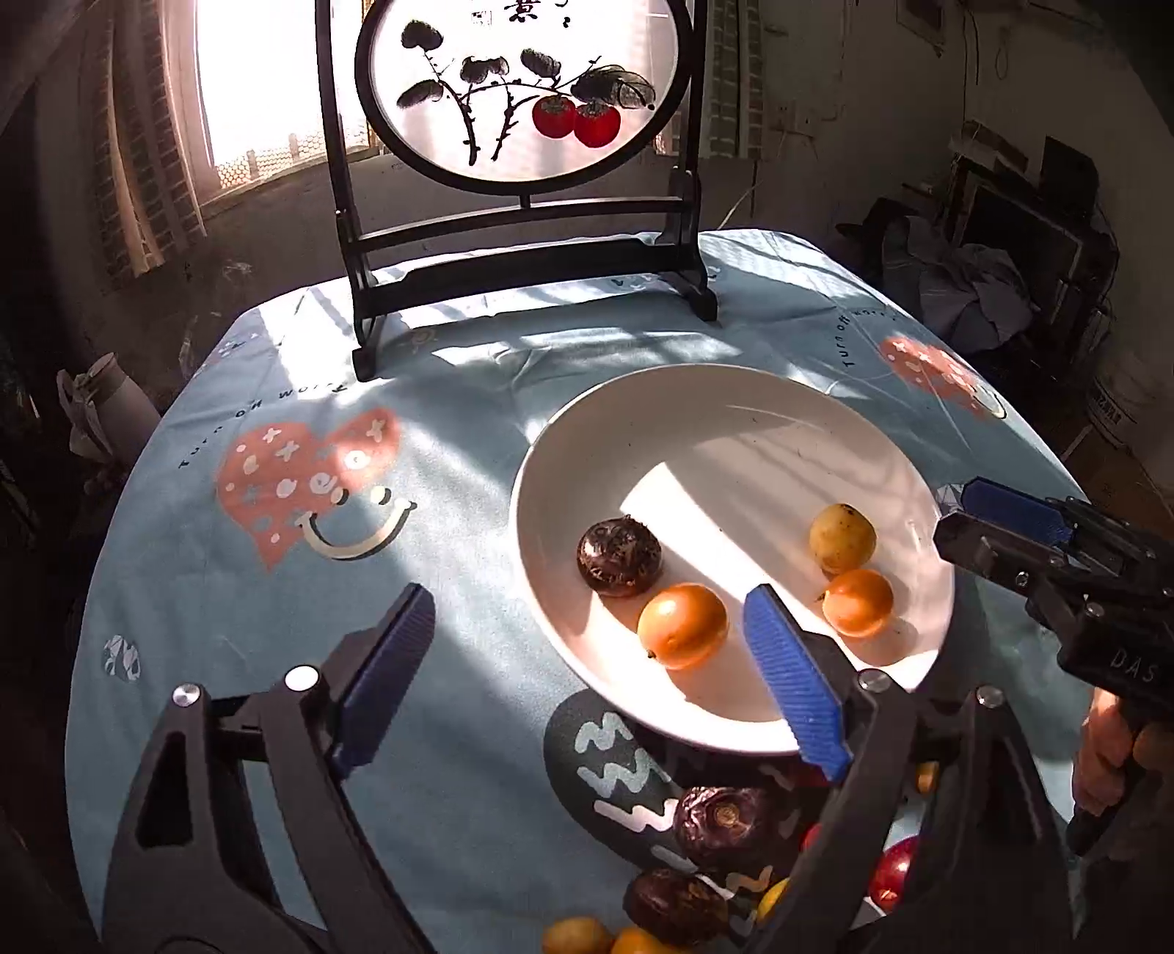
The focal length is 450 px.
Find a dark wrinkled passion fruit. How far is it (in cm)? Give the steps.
Pixel: (617, 554)
Endpoints: (578, 569), (661, 547)
Size in the image = sqrt((661 - 578)**2 + (569 - 547)**2) = 86 px
Physical size ~ 4.2 cm
Distance = focal length * physical size / size in the image = 450 * 4.2 / 86 = 22.0 cm
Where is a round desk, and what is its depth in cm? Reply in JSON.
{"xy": [454, 734], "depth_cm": 17.3}
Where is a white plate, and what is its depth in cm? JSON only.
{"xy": [734, 410], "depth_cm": 31.0}
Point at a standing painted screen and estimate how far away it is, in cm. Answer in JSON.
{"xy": [524, 87], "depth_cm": 29.3}
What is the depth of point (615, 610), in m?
0.212
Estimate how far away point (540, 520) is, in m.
0.230
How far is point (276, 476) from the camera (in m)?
0.269
